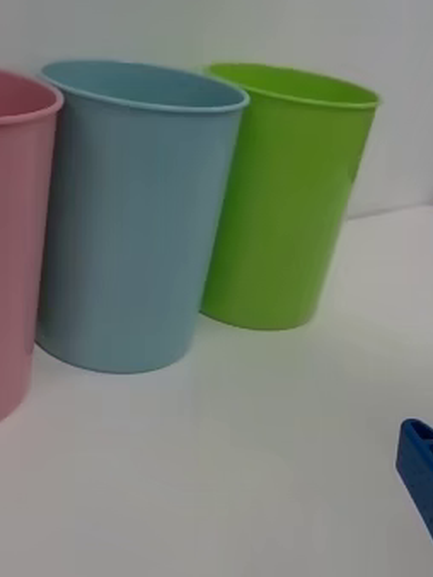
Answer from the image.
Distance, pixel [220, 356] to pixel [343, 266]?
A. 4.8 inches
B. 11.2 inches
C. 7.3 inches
B. 11.2 inches

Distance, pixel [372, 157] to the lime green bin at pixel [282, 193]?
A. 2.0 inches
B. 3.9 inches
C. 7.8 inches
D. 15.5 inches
D. 15.5 inches

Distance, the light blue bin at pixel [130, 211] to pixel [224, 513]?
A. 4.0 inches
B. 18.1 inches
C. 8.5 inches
C. 8.5 inches

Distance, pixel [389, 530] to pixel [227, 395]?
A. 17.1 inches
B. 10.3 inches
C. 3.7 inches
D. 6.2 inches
D. 6.2 inches

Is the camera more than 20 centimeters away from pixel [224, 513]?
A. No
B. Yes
B. Yes

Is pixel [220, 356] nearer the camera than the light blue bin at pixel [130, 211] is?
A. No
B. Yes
A. No

